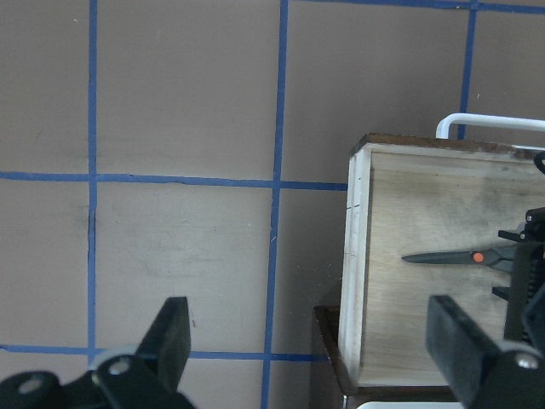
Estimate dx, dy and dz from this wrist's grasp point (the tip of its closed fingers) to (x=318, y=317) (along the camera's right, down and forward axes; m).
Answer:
(0.038, 0.106, 0.346)

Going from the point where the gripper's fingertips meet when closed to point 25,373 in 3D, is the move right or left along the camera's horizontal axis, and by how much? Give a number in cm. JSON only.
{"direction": "left", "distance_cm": 7.2}

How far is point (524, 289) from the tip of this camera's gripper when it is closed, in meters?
0.238

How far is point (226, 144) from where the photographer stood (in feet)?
1.703

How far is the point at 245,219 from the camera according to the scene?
0.529 m

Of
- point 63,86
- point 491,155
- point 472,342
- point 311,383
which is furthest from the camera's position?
point 311,383

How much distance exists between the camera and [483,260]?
1.381 ft

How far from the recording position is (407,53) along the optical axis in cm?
51.4

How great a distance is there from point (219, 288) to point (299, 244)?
123 millimetres

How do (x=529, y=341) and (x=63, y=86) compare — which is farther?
(x=63, y=86)

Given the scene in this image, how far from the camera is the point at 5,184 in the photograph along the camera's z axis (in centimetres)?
51.7

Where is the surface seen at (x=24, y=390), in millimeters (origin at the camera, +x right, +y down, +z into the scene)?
(-58, 42, 89)

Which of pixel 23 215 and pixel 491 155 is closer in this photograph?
pixel 491 155

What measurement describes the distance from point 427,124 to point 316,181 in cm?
16.3

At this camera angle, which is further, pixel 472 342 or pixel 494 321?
pixel 494 321

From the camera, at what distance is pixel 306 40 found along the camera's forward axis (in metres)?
0.510

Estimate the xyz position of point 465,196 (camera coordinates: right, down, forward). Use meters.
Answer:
(0.202, -0.008, 0.433)

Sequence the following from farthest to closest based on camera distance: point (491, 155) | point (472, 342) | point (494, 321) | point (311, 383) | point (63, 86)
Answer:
1. point (311, 383)
2. point (63, 86)
3. point (494, 321)
4. point (491, 155)
5. point (472, 342)

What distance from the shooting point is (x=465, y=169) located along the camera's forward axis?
1.341ft

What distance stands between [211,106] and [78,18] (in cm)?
19.9

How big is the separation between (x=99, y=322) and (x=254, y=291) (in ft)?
0.701

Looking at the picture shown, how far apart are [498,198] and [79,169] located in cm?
50.8

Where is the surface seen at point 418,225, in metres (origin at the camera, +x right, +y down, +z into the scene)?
(0.150, 0.024, 0.428)

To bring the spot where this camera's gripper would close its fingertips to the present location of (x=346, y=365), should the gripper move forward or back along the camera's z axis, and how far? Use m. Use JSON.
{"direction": "forward", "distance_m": 0.222}

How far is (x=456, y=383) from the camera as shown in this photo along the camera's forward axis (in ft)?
0.390

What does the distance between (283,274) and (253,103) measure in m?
0.230

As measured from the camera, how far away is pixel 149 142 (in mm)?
517
